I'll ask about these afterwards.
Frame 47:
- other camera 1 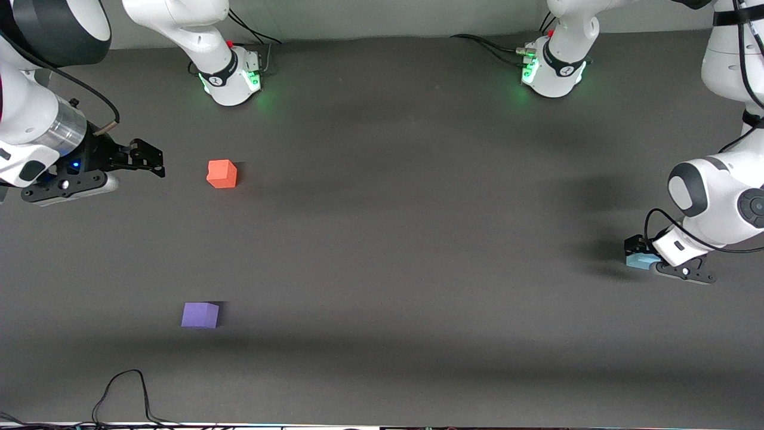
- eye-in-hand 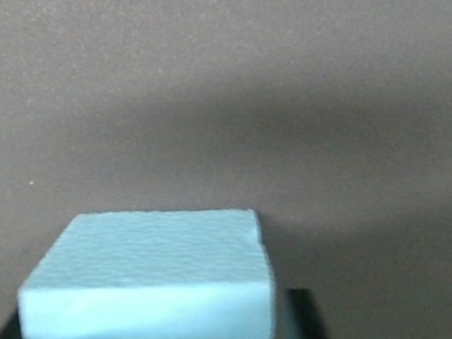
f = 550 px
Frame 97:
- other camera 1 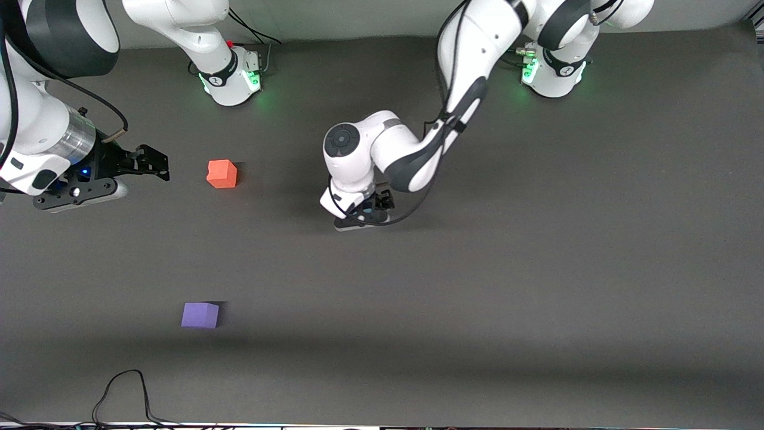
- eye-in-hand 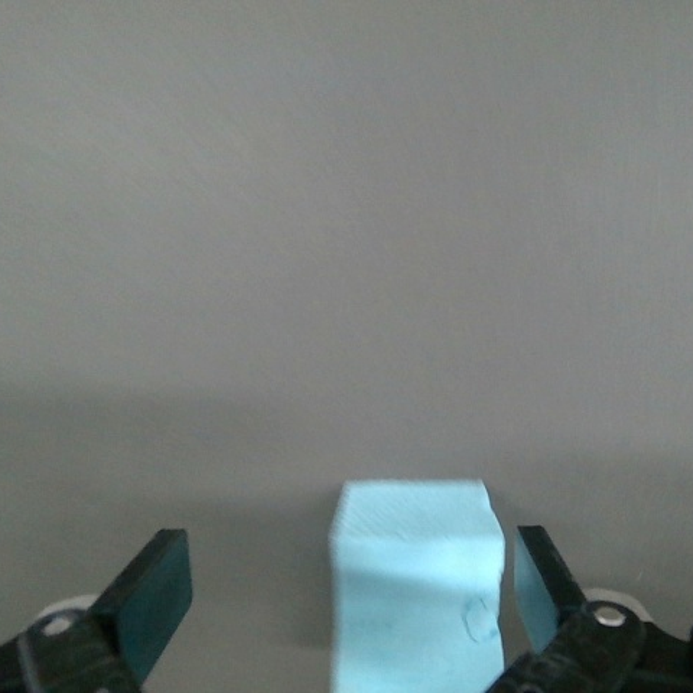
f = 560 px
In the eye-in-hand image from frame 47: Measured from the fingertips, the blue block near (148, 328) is 5.1 cm away.
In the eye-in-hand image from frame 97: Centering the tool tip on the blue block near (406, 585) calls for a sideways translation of 1.6 cm to the right.
